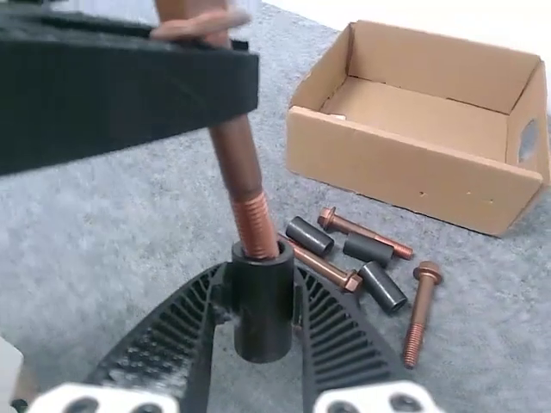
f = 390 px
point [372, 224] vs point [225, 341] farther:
point [372, 224]
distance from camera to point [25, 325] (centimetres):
24.9
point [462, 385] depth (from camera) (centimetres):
23.8
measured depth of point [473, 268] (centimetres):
29.4
